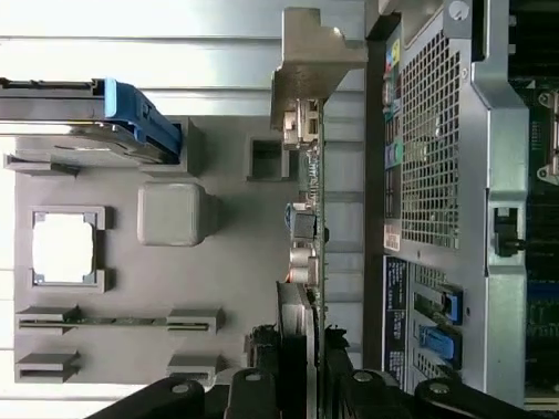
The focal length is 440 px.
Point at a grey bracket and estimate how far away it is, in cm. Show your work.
Pixel: (40, 367)
Edge pixels: (47, 352), (47, 381)
Size in pixels = 381 - 352 = 29 px
Physical size ~ 2.2 cm
Depth = focal length * physical size / size in pixels = 440 * 2.2 / 29 = 33.4 cm
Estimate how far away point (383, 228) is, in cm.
32.4
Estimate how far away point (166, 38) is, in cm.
34.1
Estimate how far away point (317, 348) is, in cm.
13.7
